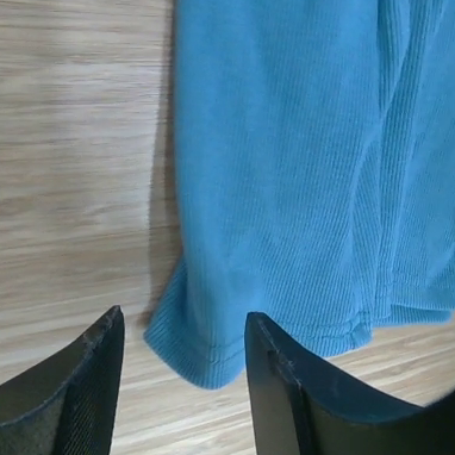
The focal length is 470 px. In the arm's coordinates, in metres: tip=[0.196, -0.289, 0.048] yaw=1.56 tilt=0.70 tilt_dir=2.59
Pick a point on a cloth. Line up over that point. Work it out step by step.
Cloth: pixel (341, 99)
Spot straight below the gripper: (148, 284)
Gap right in the picture ~ 0.067 m
Gap up in the picture ~ 0.069 m
Picture right, in the arm's axes = (cos(yaw), sin(yaw)) = (cos(1.56), sin(1.56)) = (0.011, 1.000)
Picture up, in the arm's axes = (-sin(yaw), cos(yaw)) = (-1.000, 0.011)
Move = gap right * picture right + gap up * picture up = 0.067 * (0.011, 1.000) + 0.069 * (-1.000, 0.011) = (-0.068, 0.068) m
Target = tip + move = (0.196, -0.289) + (-0.068, 0.068) = (0.128, -0.221) m
Length of the move = sqrt((-0.068)**2 + 0.068**2) = 0.096 m
Lined up to begin with (within 0.02 m)? 0.096 >= 0.02, so no
